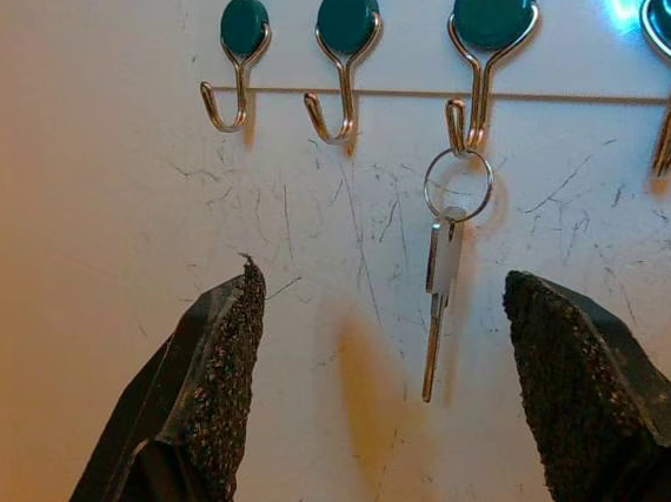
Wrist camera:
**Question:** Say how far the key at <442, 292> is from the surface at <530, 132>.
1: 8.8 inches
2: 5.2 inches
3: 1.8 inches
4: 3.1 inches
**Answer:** 3

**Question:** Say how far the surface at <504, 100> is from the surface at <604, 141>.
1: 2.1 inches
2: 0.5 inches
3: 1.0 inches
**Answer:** 3

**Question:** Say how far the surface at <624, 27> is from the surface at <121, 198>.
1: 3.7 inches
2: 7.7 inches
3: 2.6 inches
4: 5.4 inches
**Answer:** 2

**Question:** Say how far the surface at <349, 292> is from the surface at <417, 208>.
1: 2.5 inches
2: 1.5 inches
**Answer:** 2

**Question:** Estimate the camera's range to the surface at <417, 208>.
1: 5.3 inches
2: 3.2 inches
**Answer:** 1

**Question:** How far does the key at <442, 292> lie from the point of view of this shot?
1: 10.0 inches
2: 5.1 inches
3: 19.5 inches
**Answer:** 2

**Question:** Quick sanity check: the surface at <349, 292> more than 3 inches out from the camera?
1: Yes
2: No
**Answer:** 1

